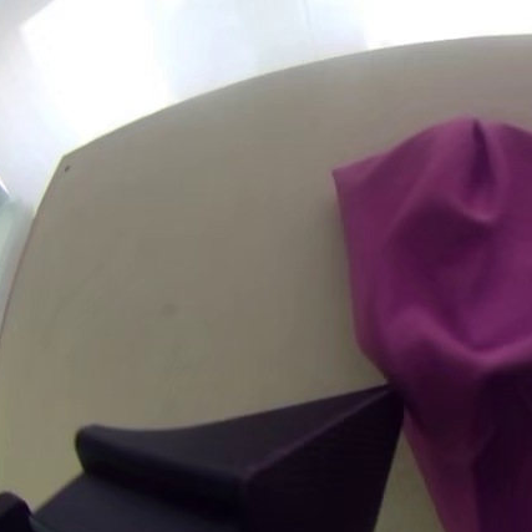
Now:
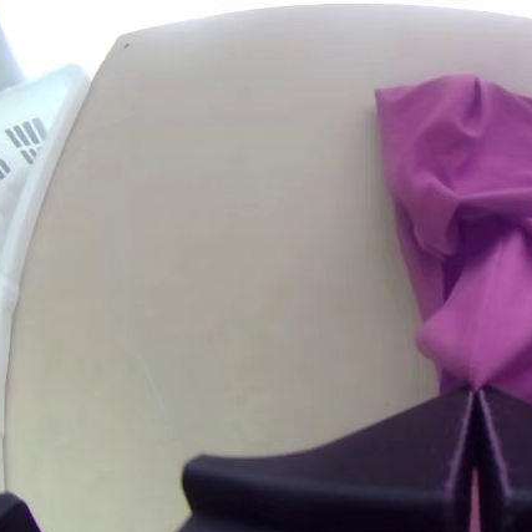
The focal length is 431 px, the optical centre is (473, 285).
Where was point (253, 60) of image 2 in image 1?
[190, 161]
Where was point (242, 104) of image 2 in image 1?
[175, 223]
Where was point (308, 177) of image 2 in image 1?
[255, 322]
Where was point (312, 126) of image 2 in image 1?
[258, 241]
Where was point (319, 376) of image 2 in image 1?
out of view
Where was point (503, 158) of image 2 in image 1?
out of view
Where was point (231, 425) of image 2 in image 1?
out of view
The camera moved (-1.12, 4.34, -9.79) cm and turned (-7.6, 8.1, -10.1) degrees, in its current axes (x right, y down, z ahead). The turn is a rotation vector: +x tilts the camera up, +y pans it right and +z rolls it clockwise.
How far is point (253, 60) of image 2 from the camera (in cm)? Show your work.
Same point in image 1: (190, 161)
Lens distortion: too large to triangulate
Depth ~ 27.6 cm
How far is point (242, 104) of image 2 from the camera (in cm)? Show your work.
Same point in image 1: (175, 223)
Lens distortion: too large to triangulate
Depth ~ 25.8 cm
